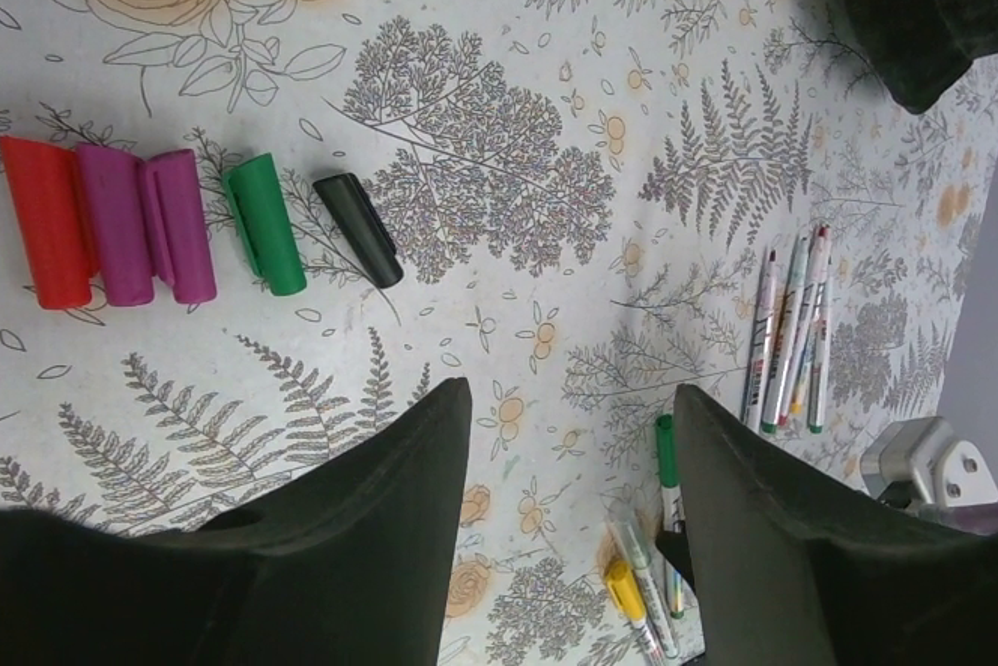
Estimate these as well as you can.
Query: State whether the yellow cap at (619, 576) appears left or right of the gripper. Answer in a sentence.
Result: In this image, the yellow cap at (619, 576) sits on the gripper's right.
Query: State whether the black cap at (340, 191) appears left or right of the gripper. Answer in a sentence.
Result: In this image, the black cap at (340, 191) sits on the gripper's left.
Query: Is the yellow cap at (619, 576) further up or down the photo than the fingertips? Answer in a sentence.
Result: In the photo, the yellow cap at (619, 576) appears further down.
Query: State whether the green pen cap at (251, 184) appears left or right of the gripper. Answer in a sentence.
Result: In this image, the green pen cap at (251, 184) sits on the gripper's left.
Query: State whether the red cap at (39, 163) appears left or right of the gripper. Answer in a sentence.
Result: In this image, the red cap at (39, 163) sits on the gripper's left.
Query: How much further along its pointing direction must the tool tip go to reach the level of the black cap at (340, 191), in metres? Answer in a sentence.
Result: Ignoring sideways offset, the black cap at (340, 191) is ahead of the fingertips along the tool axis by 0.076 m.
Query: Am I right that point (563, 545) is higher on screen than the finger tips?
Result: No.
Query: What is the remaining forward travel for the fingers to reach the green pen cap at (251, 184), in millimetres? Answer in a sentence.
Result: Measured along the approach axis, the fingertips are short of the green pen cap at (251, 184) by 63 mm.
